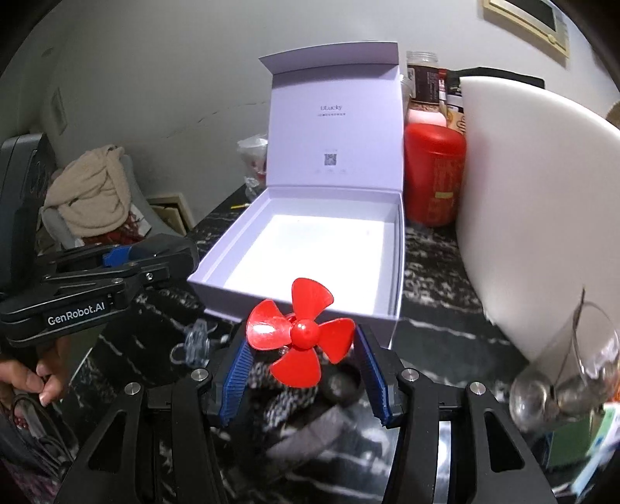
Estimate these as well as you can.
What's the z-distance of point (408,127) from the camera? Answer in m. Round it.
About 0.29 m.
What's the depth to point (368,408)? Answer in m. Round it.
The depth is 0.18 m.
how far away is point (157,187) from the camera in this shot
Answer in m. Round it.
I'd estimate 0.90 m.
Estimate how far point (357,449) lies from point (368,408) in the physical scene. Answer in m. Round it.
I get 0.04 m.
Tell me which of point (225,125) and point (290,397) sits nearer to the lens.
Point (290,397) is closer.
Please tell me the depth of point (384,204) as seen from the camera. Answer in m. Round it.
Looks like 0.35 m.
